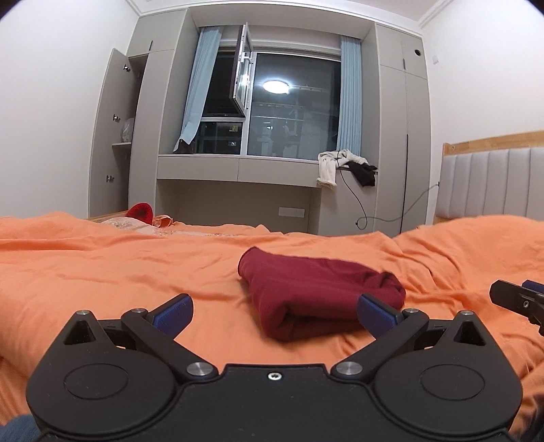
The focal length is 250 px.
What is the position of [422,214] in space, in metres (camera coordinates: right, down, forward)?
(1.288, -0.181, 2.017)

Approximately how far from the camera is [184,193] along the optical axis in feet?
8.061

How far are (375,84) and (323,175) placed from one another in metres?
1.095

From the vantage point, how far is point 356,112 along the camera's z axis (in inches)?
90.76

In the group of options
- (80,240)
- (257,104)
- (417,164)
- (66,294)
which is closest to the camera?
(66,294)

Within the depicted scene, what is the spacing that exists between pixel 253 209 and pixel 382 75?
71.73 inches

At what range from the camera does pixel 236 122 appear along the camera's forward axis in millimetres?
2566

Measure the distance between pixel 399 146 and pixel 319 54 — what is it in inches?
59.68

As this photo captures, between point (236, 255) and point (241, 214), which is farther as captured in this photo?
point (241, 214)

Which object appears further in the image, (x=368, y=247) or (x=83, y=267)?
(x=368, y=247)

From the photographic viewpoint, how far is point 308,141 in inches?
108.80

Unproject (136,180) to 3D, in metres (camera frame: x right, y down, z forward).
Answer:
(-1.234, -0.470, 1.922)

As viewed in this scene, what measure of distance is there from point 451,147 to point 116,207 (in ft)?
9.641

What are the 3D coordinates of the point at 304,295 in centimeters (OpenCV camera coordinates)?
(2.9, 7.0, 28.4)

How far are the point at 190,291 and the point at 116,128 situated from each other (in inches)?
92.33

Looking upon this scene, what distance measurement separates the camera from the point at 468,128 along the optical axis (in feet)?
4.548

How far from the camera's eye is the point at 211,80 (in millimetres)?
2395

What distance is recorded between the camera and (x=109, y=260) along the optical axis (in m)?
0.481

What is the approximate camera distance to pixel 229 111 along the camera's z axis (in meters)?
2.527

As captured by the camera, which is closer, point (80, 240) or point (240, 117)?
point (80, 240)

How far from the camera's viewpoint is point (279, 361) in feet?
0.799

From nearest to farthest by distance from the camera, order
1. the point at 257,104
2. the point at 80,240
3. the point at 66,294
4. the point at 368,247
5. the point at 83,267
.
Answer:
the point at 66,294 → the point at 83,267 → the point at 80,240 → the point at 368,247 → the point at 257,104

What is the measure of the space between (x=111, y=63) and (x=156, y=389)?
2645 millimetres
